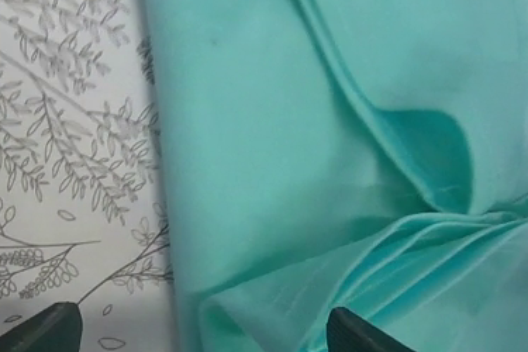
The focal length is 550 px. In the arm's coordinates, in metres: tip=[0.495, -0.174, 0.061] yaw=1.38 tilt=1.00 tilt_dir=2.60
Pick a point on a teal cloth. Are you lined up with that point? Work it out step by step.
Teal cloth: at (373, 144)
Spot straight below the gripper: (139, 308)
Offset right in the image ≈ 0.092 m
Offset up in the image ≈ 0.064 m
Image right, in the arm's axes = (cos(yaw), sin(yaw)) = (cos(1.38), sin(1.38)) = (0.190, 0.982)
Image up, in the arm's axes = (-sin(yaw), cos(yaw)) = (-0.982, 0.190)
Move = offset right × image right + offset up × image up = 0.092 × (0.190, 0.982) + 0.064 × (-0.982, 0.190) = (-0.045, 0.103) m
New position = tip + move = (0.495, -0.174) + (-0.045, 0.103) = (0.450, -0.071) m
Length of the move = √((-0.045)² + 0.103²) = 0.112 m
Lined up (within 0.02 m)? 0.112 ≥ 0.02, so no
